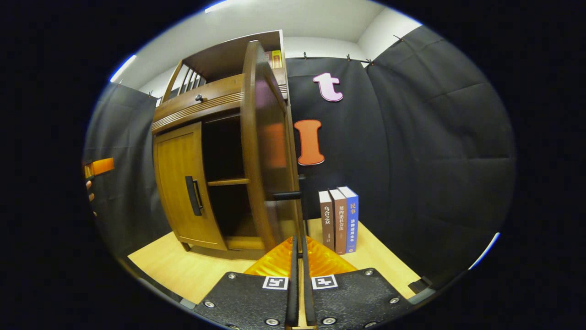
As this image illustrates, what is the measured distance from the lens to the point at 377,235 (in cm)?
87.7

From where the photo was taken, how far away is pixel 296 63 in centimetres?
90.7

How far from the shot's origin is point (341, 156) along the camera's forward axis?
88.7cm

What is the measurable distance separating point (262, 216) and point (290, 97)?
96.7 centimetres

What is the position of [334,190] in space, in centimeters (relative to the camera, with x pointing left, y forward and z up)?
(-15.8, 56.3, -10.2)

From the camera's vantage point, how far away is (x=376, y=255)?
39.3 cm

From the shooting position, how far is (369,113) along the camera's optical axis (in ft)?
2.82

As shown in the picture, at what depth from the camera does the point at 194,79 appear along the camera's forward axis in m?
0.62

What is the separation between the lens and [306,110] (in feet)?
2.94

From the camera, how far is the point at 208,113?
1.203 feet

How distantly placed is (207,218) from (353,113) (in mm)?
1035

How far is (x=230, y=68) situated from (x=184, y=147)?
733 millimetres

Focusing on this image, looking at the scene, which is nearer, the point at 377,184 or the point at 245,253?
the point at 245,253

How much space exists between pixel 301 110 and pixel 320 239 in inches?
34.31

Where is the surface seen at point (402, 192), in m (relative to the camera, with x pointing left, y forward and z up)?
(-0.696, 0.748, -0.178)

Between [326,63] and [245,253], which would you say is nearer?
[245,253]

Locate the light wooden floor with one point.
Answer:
(183,270)

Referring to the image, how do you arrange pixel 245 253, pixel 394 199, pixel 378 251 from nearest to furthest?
pixel 378 251
pixel 245 253
pixel 394 199
